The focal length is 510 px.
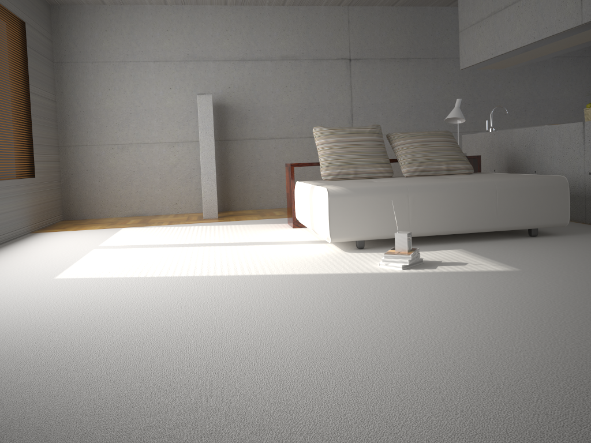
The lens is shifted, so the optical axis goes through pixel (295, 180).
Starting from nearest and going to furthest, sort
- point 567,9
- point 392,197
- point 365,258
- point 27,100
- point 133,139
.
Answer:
1. point 365,258
2. point 392,197
3. point 567,9
4. point 27,100
5. point 133,139

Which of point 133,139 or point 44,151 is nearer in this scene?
point 44,151

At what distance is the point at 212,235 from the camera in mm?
5329

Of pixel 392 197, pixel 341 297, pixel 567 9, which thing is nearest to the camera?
pixel 341 297

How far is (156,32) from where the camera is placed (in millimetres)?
7625

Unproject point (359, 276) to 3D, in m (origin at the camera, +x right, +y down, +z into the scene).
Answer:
(0.41, 0.61, 3.25)

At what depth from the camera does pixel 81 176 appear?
297 inches

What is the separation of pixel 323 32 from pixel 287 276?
18.2ft

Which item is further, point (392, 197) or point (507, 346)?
point (392, 197)

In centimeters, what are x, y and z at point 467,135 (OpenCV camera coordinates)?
(247, -65, 735)

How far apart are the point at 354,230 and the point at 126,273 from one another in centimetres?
176

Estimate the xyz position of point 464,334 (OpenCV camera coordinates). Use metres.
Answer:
(0.71, 0.65, 2.14)

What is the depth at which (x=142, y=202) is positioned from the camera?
303 inches

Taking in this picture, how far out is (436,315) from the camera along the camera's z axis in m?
2.40

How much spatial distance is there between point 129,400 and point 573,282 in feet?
8.06

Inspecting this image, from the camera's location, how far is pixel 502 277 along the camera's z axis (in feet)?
10.1

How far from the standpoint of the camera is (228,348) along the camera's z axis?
2.10 meters

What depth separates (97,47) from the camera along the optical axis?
24.6ft

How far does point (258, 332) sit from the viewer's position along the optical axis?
7.46 feet

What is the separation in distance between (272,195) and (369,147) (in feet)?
9.20

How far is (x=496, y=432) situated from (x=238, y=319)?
4.45ft

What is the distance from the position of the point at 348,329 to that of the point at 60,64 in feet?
22.1

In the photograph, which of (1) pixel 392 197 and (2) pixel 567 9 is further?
(2) pixel 567 9
